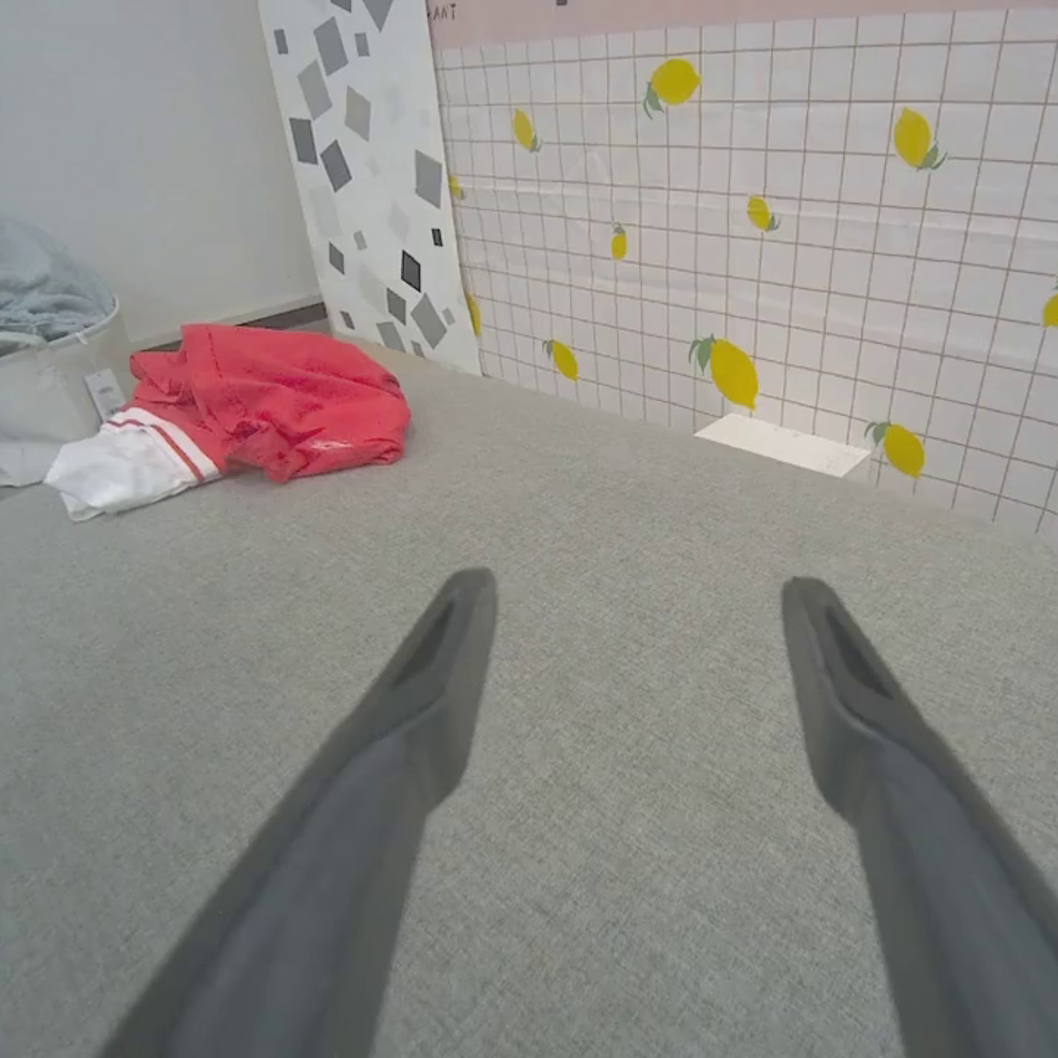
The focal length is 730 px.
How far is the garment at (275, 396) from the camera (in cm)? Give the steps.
True size ≈ 20.4 cm
Opposite edges: (100, 429), (391, 375)
Size in the image = sqrt((391 - 100)^2 + (429 - 375)^2) = 296 px
Depth = focal length * true size / size in the image = 730 * 20.4 / 296 = 50.3 cm
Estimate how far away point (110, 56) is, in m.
1.49
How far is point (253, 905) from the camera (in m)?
0.06
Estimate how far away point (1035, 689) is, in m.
0.27
